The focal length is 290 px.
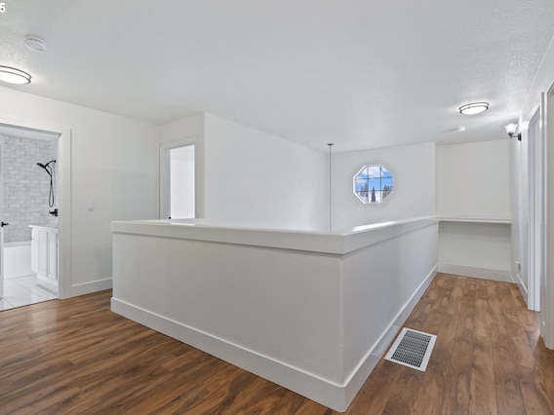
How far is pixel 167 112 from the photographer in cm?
383

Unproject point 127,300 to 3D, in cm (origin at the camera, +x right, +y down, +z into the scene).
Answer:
(-152, 94, 292)

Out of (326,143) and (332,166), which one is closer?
(326,143)

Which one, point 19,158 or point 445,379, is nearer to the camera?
point 445,379

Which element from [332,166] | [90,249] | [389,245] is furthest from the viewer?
[332,166]

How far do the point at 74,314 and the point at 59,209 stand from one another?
4.27 feet

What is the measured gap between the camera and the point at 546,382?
6.22 ft

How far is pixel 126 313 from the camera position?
2897 mm

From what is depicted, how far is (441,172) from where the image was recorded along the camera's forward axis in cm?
562

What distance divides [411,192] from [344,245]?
4.65 meters

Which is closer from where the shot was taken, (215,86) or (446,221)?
(215,86)

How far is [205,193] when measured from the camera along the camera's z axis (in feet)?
12.5

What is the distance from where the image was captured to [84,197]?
3.69 meters

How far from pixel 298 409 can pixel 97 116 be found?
159 inches

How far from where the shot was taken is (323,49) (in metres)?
2.29

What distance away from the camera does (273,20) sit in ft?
6.37

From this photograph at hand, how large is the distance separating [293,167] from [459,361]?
4153mm

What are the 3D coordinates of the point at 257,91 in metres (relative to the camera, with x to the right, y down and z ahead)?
(-0.21, -1.26, 3.13)

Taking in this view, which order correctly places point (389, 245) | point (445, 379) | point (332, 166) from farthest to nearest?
point (332, 166) → point (389, 245) → point (445, 379)

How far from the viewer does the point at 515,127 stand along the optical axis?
4149 millimetres

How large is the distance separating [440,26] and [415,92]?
1.20 m

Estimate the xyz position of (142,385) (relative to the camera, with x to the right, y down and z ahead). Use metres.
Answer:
(-0.84, 1.12, 1.82)

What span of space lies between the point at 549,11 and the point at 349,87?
1512mm
